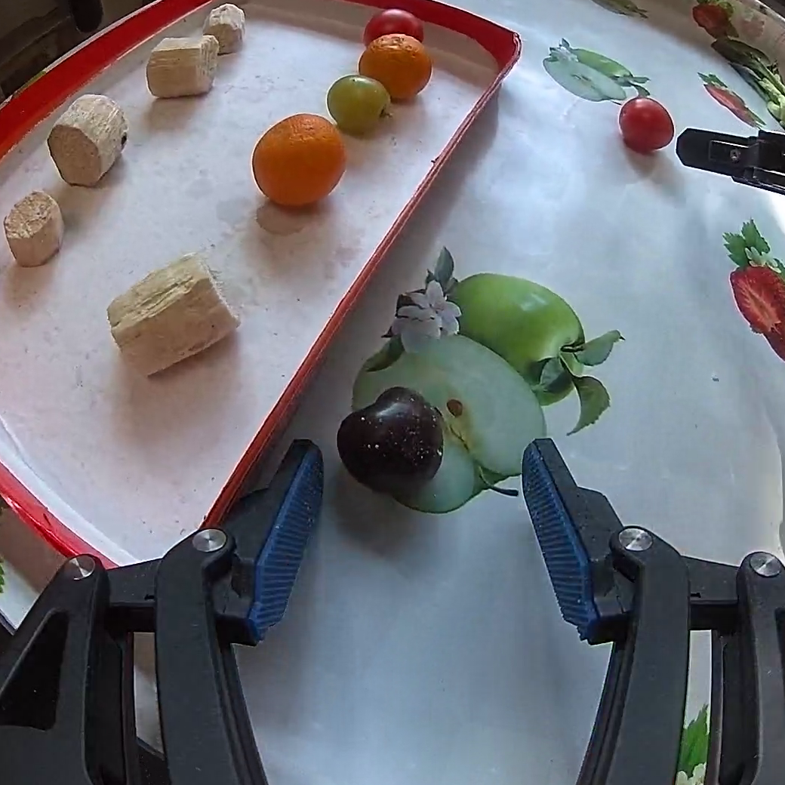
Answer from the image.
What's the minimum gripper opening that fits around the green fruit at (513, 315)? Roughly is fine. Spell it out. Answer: Four centimetres.
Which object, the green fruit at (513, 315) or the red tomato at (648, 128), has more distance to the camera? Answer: The red tomato.
